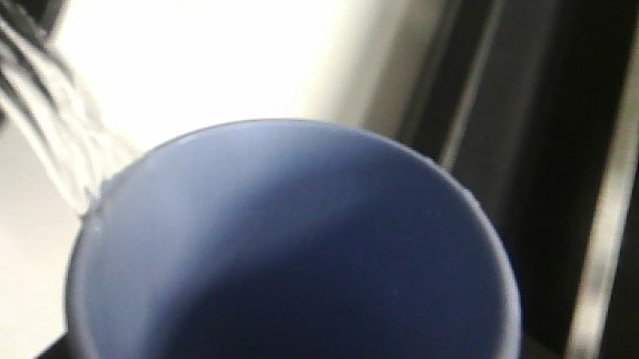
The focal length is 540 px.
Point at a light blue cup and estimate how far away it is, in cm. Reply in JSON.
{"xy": [294, 289], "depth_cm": 13.4}
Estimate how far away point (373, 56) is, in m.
0.424
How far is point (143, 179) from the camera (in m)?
0.101
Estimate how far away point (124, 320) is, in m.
0.105
